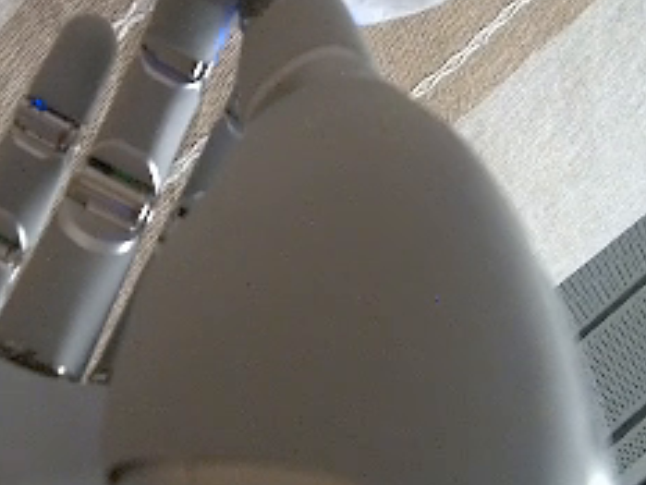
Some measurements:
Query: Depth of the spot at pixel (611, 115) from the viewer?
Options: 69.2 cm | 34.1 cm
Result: 69.2 cm
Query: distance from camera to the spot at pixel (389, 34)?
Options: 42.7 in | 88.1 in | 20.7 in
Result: 20.7 in
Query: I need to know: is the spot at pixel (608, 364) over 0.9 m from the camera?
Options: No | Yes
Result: Yes
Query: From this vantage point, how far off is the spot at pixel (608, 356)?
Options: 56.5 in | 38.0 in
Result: 56.5 in
